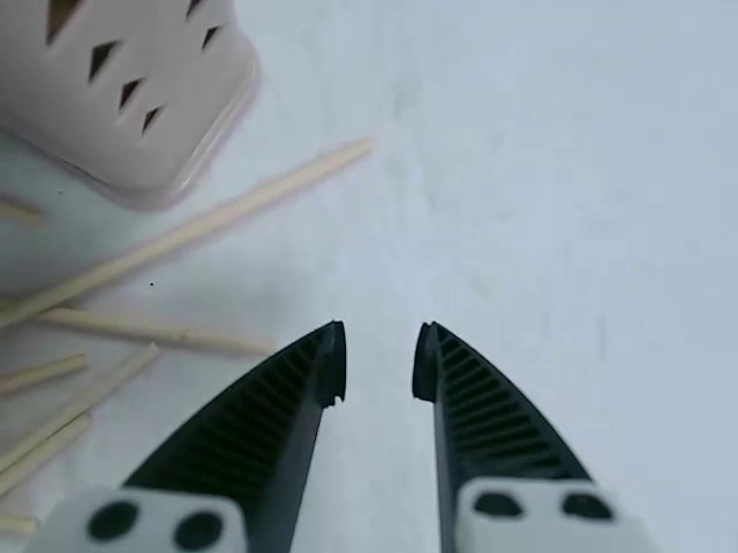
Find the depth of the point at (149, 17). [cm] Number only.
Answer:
11.2
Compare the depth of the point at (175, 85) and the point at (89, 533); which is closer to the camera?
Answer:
point at (89, 533)
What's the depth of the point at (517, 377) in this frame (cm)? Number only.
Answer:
19.5
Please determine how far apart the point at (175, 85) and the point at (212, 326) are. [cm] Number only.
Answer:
8.0
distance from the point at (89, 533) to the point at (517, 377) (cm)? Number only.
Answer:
15.5
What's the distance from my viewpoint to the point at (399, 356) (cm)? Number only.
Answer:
18.9
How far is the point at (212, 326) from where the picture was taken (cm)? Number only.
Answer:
18.2
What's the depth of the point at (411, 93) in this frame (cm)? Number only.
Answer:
19.9
